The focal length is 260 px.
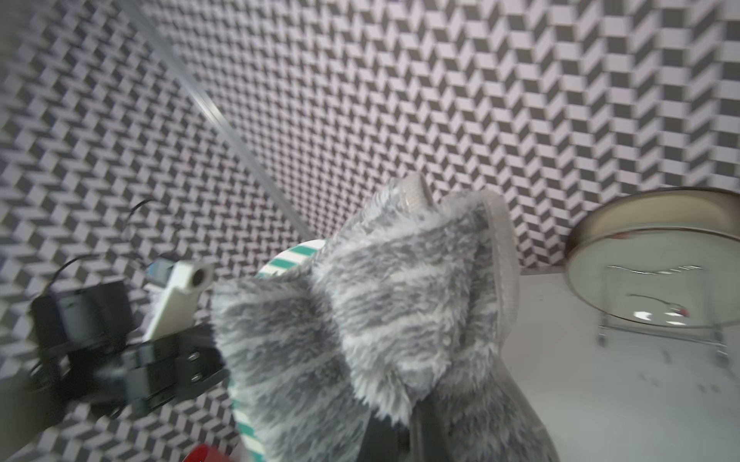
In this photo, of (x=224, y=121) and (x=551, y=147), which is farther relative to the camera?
(x=224, y=121)

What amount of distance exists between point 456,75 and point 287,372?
1.419 feet

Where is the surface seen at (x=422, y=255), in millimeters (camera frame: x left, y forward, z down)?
(-12, 69, 5)

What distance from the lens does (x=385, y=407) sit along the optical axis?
66 millimetres

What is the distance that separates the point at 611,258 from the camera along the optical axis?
0.284 metres

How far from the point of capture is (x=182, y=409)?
0.641 meters

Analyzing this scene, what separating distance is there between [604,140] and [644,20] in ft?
0.409

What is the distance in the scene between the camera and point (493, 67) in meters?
0.362

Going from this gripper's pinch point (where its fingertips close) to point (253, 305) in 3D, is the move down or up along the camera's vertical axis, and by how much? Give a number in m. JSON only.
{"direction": "up", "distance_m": 0.031}

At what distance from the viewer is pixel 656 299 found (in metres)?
0.290

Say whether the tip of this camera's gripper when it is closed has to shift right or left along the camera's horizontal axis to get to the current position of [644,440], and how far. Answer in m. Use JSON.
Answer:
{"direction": "right", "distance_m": 0.289}

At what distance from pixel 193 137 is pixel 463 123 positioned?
674 millimetres

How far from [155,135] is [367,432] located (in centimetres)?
81.1

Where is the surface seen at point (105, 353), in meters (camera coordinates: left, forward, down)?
(0.286, 0.273, 0.116)

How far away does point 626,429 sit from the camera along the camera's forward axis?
29.1cm

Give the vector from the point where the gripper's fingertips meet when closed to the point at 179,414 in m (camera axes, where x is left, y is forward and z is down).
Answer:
(0.485, 0.540, 0.359)

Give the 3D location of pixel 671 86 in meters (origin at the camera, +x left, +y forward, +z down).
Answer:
(-0.339, 0.297, -0.160)

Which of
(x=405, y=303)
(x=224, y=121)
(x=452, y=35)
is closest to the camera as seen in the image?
(x=405, y=303)

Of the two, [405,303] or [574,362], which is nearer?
[405,303]

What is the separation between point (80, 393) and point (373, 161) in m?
0.515

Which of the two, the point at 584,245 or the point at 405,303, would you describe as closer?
the point at 405,303

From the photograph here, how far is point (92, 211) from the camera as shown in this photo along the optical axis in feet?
1.740

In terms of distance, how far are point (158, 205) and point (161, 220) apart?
0.035m

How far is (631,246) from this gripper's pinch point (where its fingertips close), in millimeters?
313

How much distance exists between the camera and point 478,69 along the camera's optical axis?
1.219ft

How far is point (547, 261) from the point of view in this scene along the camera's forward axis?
50.8 cm

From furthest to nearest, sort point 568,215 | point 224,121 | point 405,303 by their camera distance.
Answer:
point 224,121, point 568,215, point 405,303
